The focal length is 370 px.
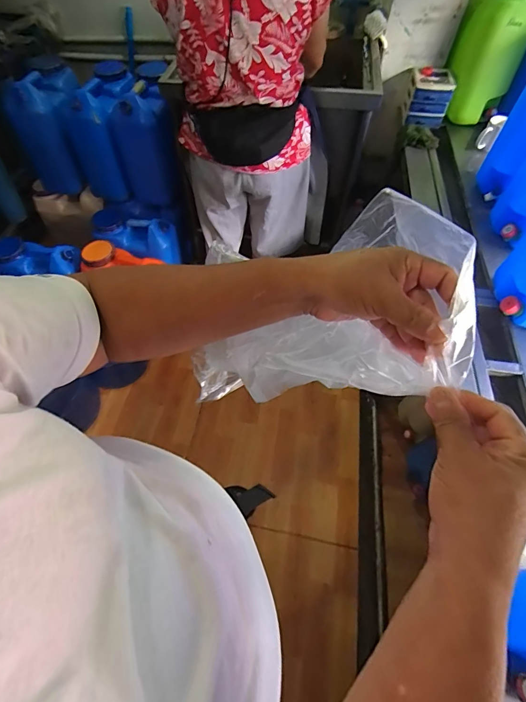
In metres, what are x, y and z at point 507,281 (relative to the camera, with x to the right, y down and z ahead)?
(0.566, -0.177, 0.875)

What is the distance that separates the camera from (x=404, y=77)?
1287 millimetres

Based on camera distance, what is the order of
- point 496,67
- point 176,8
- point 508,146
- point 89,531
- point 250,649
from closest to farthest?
point 89,531, point 250,649, point 176,8, point 508,146, point 496,67

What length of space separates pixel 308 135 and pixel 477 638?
1.09 meters

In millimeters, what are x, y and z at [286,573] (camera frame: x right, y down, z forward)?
(60, 616, 1169)

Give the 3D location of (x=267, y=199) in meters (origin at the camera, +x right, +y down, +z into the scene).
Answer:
(0.011, -0.484, 1.076)

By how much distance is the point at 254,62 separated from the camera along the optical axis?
0.76m

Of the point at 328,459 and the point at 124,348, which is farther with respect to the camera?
the point at 328,459

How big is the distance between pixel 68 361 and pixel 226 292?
0.472ft

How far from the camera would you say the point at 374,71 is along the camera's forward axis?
112.6cm

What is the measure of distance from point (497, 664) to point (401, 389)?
162 millimetres

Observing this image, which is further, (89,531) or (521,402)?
(521,402)

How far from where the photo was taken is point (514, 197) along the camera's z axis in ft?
3.12

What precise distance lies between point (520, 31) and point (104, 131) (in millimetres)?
1386

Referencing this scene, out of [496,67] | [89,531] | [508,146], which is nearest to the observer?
[89,531]

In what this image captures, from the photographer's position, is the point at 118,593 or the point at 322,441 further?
the point at 322,441

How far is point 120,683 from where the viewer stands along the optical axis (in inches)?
8.56

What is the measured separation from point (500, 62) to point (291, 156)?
2.692 feet

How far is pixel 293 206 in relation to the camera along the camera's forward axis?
3.789 ft

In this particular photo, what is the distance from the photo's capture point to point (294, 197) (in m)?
1.13

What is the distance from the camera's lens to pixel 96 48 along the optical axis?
58.19 inches

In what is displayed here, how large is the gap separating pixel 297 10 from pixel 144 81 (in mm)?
594

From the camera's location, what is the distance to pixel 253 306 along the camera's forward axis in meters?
0.32
